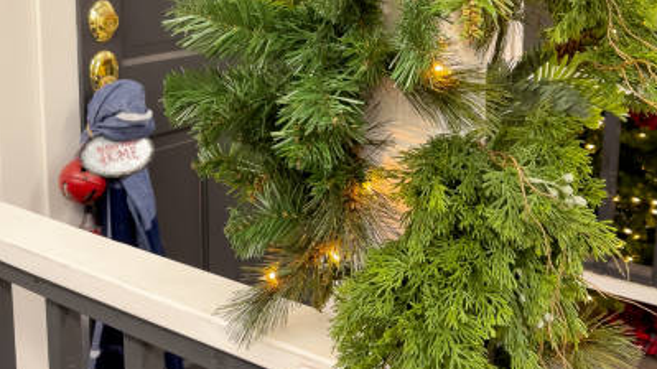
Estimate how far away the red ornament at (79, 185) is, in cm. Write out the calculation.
Edge pixels: (62, 169), (100, 198)
Actual span ≈ 10.9 cm
Span in the image = √((100 - 62)² + (198 - 169)²) = 48 px
Focal length ≈ 940 px
Distance = focal length × actual span / span in the image = 940 × 10.9 / 48 = 213.5 cm
